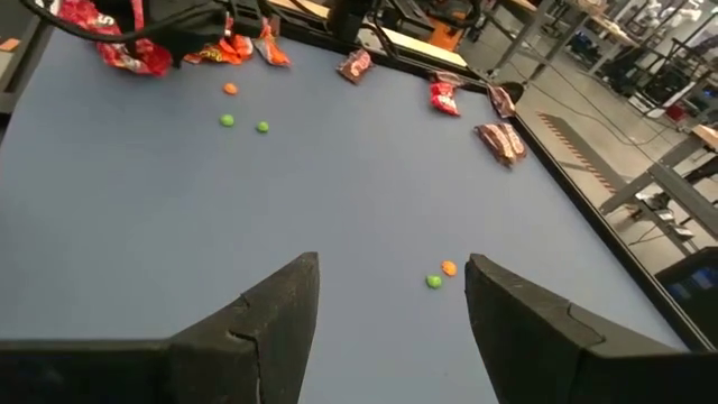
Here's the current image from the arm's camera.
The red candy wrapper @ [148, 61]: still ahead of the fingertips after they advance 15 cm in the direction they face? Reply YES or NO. YES.
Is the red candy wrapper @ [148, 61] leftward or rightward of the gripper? Left.
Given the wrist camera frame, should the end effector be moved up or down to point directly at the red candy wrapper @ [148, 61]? Up.
